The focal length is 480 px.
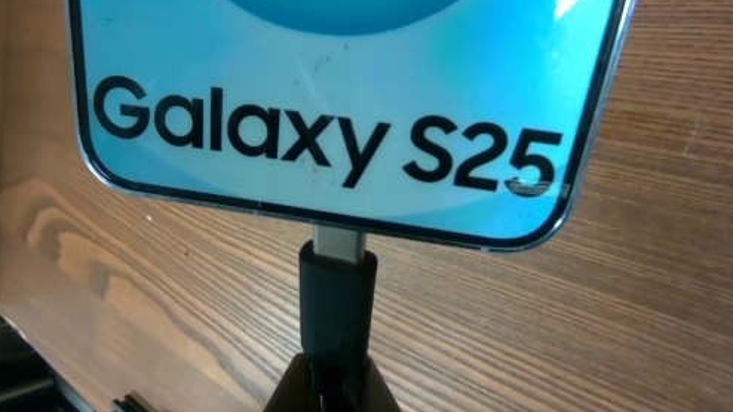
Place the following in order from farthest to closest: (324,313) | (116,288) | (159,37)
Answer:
(116,288)
(324,313)
(159,37)

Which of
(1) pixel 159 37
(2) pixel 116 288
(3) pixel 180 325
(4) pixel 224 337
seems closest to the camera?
(1) pixel 159 37

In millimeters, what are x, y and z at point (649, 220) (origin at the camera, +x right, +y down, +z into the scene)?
(134, 7, 238)

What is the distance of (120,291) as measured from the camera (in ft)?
1.658

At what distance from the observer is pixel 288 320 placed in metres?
0.371

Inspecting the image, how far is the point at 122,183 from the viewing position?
0.065 meters

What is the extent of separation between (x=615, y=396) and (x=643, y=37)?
6.96 inches

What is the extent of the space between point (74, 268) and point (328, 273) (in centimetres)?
60.5

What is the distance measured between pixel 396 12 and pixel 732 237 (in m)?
0.232

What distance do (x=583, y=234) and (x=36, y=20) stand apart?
70.2 cm

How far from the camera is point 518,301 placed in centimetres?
27.4

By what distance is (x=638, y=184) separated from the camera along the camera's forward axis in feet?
0.787

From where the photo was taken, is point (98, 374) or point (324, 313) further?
point (98, 374)

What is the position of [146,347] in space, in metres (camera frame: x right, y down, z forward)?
(-0.228, 0.147, 0.484)

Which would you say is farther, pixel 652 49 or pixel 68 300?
pixel 68 300

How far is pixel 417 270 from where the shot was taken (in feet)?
1.009

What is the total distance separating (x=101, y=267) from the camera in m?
0.528

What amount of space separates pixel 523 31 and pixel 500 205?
0.067 feet

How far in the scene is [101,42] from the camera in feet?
0.193

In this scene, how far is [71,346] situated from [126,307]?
152 millimetres

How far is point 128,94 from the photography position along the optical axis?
0.061 meters

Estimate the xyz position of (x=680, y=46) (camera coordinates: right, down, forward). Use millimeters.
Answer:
(144, -73, 228)

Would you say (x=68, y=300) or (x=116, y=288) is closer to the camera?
(x=116, y=288)
